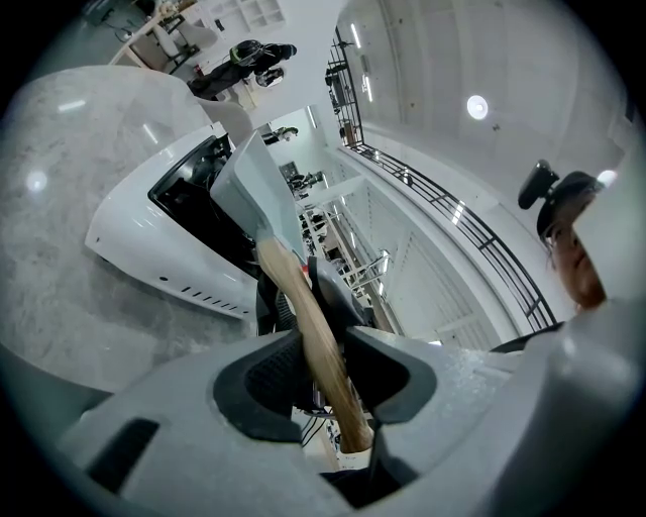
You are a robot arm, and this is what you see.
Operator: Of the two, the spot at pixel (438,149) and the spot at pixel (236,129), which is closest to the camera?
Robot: spot at pixel (236,129)
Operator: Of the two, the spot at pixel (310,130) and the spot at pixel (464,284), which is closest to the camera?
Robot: spot at pixel (464,284)
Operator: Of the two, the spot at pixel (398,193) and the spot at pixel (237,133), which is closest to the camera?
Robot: spot at pixel (237,133)
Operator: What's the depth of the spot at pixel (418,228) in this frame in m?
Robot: 2.0
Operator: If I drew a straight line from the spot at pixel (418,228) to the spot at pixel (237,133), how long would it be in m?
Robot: 2.3
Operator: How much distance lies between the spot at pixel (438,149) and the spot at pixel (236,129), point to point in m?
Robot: 5.0
